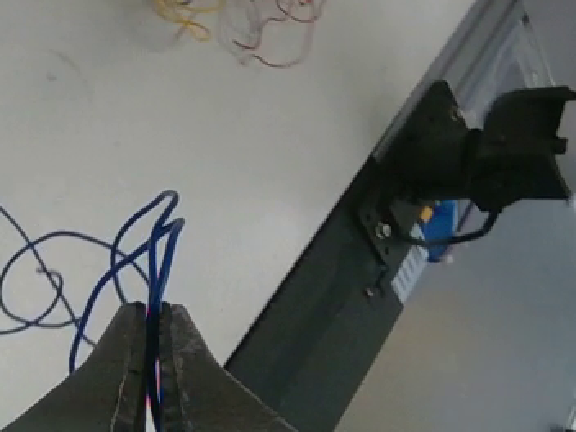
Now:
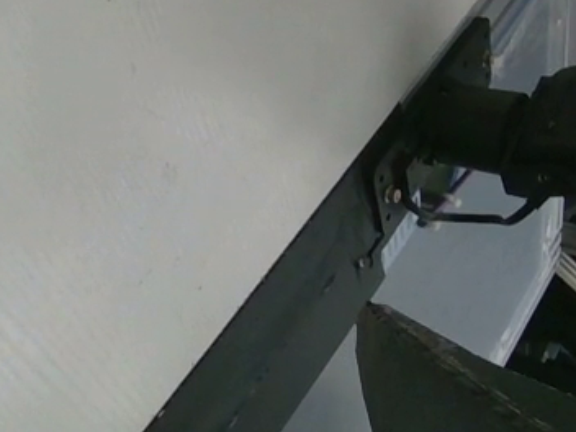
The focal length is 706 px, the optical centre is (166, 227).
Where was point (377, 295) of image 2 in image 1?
[398, 322]
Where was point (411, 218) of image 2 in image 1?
[419, 253]
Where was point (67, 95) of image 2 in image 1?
[74, 161]
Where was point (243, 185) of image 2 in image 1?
[231, 223]
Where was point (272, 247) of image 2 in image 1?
[271, 274]
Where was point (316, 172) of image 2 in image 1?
[300, 213]
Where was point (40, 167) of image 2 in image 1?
[61, 210]
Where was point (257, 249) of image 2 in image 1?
[257, 275]
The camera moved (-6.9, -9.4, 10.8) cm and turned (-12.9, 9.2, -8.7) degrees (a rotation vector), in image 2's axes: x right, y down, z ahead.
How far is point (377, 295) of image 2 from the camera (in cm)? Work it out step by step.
In image 1: (398, 322)
Lens distortion: small
Without the rotation = (398, 322) rotated by (12.9, -9.2, 8.7) degrees = (272, 186)
Disparity in y = 186 - 295 = -109 px
Pixels from centre = 186 - 227 = -41 px
Depth = (focal length * move down - pixels from centre * move ahead) / disparity = (706 * (-9.4) - (-41) * 10.8) / (-109) = (-6636.4 - (-442.8)) / (-109) = -6193.6 / (-109) = 56.8 cm
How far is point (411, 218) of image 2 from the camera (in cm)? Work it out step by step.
In image 1: (419, 253)
Lens distortion: small
Without the rotation = (419, 253) rotated by (12.9, -9.2, 8.7) degrees = (305, 124)
Disparity in x = 305 - 411 = -106 px
Pixels from centre = 305 - 166 = 139 px
Depth = (focal length * move right - pixels from centre * move ahead) / disparity = (706 * (-6.9) - 139 * 10.8) / (-106) = (-4871.4 - 1501.2) / (-106) = -6372.6 / (-106) = 60.1 cm
